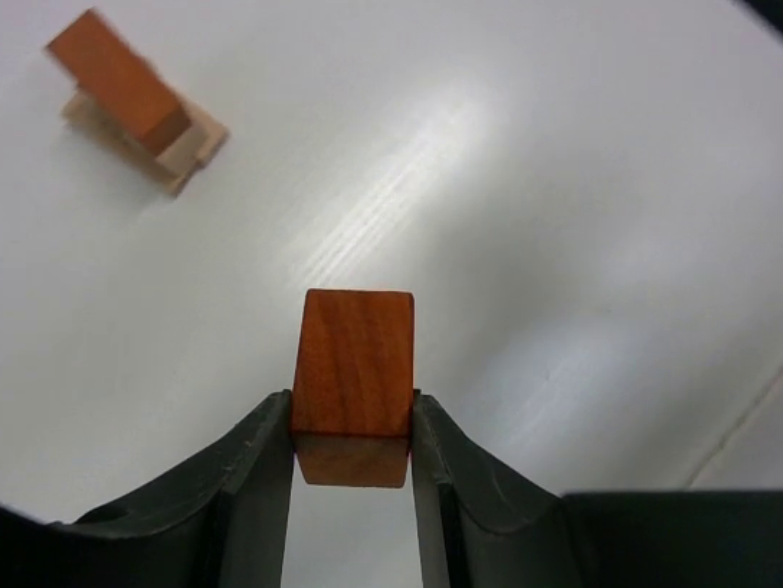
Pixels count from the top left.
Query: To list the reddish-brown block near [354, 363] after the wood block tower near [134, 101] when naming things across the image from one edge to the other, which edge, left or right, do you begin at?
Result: left
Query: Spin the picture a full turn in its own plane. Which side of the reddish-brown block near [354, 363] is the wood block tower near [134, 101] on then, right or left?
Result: left
